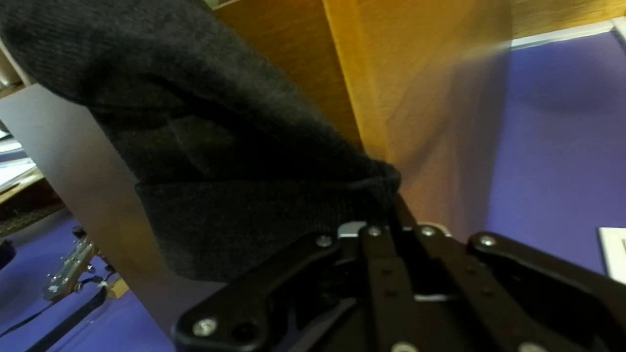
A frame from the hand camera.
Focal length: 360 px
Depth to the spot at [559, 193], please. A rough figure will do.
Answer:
0.60 metres
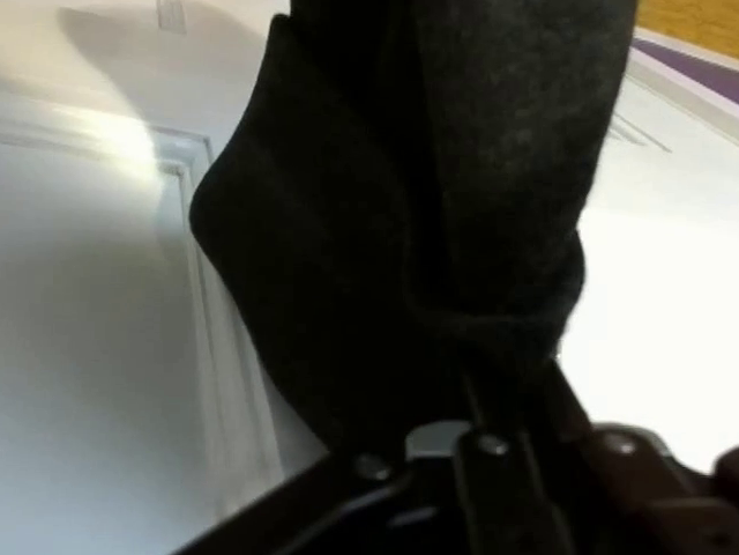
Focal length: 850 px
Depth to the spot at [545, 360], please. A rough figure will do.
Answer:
0.16 metres
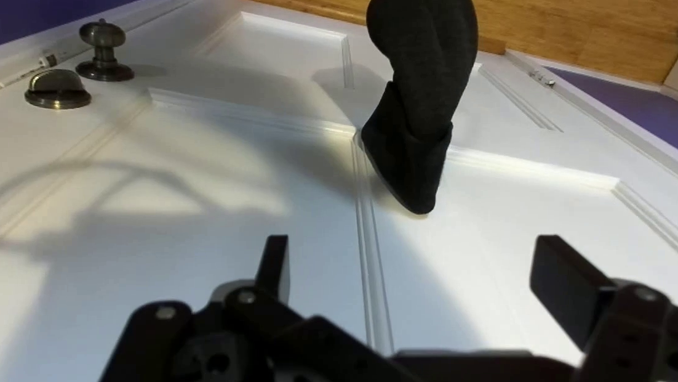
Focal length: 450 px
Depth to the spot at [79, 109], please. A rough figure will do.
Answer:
0.50 metres
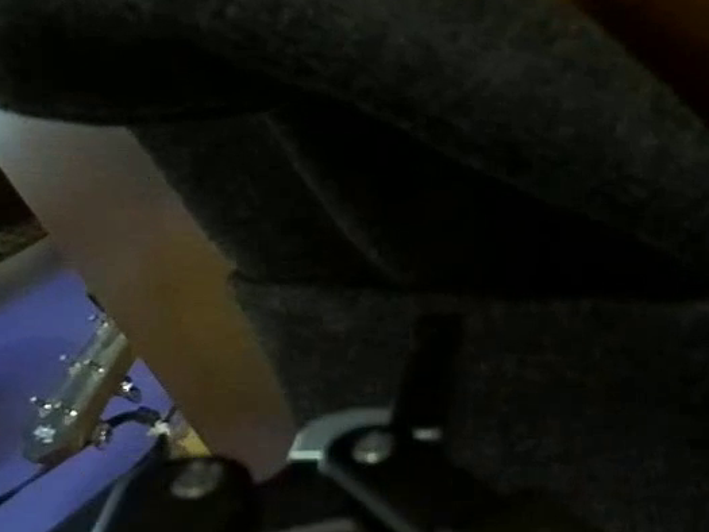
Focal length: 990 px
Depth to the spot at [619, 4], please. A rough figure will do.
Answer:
0.15 metres
